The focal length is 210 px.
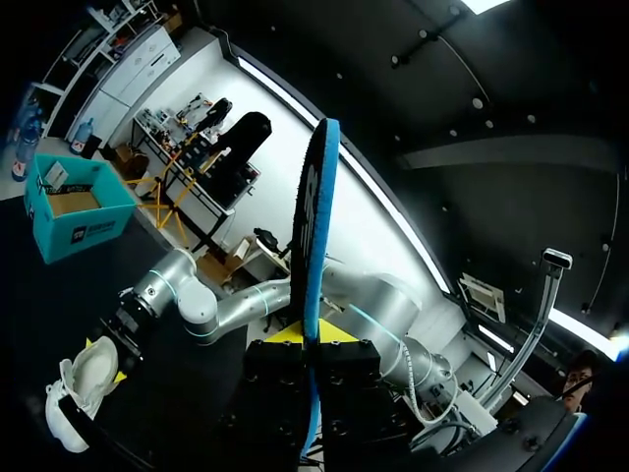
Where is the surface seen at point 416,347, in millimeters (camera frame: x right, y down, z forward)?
(229, 236, 376)

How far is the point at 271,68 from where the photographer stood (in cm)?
231.3

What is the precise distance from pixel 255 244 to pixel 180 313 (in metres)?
2.575

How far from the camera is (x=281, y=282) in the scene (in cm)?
63.8

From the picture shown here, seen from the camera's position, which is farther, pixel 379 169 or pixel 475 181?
pixel 379 169

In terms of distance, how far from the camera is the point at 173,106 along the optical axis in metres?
2.334

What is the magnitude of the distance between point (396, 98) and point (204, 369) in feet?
10.238

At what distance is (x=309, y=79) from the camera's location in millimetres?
2473

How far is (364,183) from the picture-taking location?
334.1 centimetres

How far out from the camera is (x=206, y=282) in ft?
2.942

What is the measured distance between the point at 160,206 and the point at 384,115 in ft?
10.720

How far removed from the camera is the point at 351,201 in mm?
3346

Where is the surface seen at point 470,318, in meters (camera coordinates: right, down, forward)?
(3.884, 1.899, 3.771)

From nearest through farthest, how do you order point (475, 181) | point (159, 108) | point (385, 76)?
1. point (385, 76)
2. point (475, 181)
3. point (159, 108)

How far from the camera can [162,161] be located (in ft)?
8.222

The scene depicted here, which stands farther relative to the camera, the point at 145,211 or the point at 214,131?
the point at 214,131

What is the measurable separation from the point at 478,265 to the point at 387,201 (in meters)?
2.305

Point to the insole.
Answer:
[314, 226]
